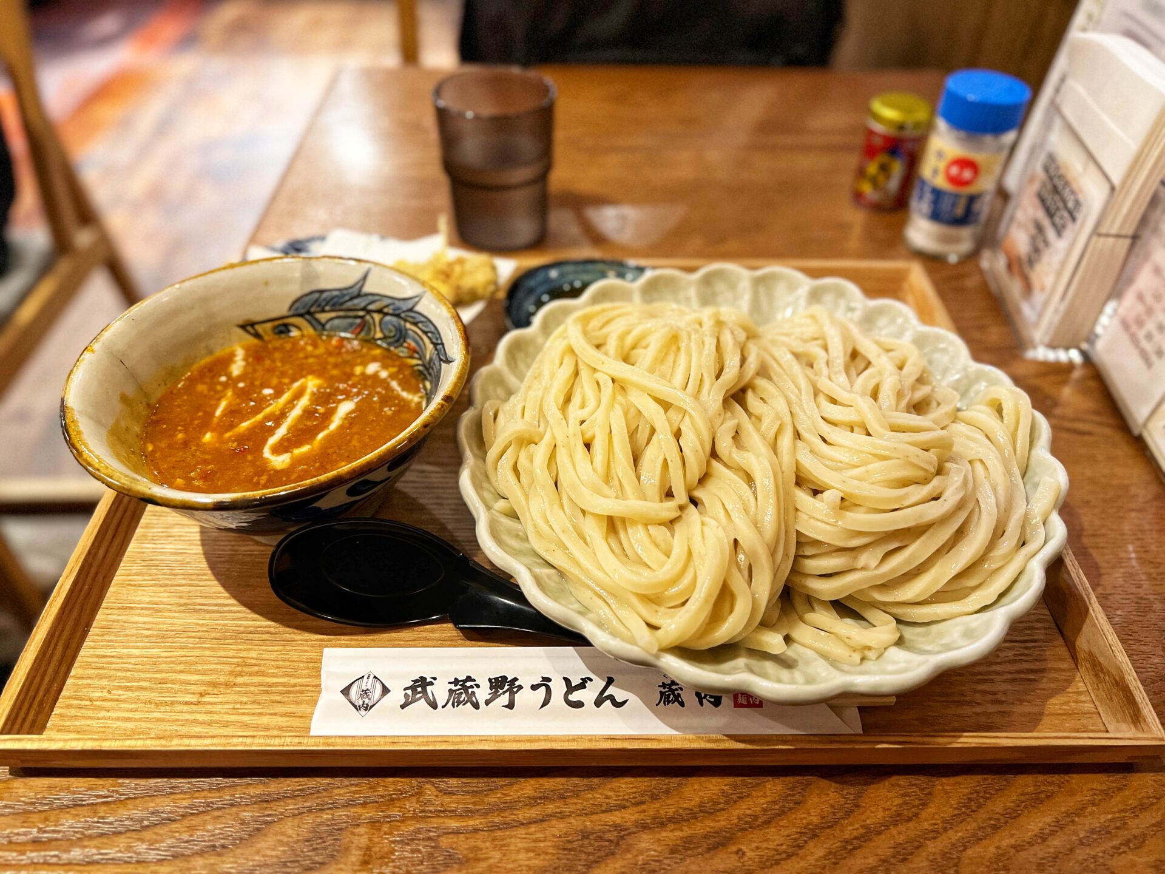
Seen from the camera, of the ceramic dipping sauce bowl and the spice shaker with blue cap the further one is the spice shaker with blue cap.
The image puts the white scalloped plate at a depth of 14 inches.
Looking at pixel [1043, 709] and pixel [341, 303], the camera sits closer to pixel [1043, 709].
Measured from the camera, the black plastic spoon is 15 inches away.
